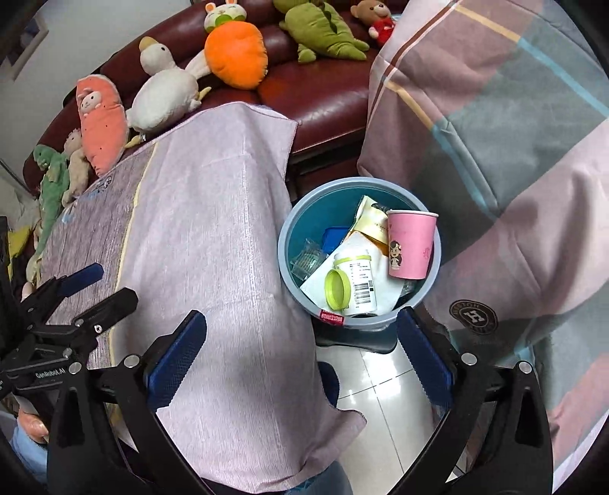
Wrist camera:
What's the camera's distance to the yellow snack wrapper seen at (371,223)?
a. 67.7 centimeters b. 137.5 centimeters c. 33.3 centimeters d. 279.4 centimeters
c. 33.3 centimeters
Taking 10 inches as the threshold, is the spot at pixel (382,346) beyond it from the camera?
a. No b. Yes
b. Yes
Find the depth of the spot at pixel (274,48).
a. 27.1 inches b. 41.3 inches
a. 27.1 inches
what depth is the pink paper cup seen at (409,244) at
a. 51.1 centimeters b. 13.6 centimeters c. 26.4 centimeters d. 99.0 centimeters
c. 26.4 centimeters
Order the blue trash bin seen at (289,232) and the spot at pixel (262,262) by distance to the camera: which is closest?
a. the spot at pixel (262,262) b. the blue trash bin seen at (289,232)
a. the spot at pixel (262,262)
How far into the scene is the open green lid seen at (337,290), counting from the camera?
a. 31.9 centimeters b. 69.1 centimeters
a. 31.9 centimeters
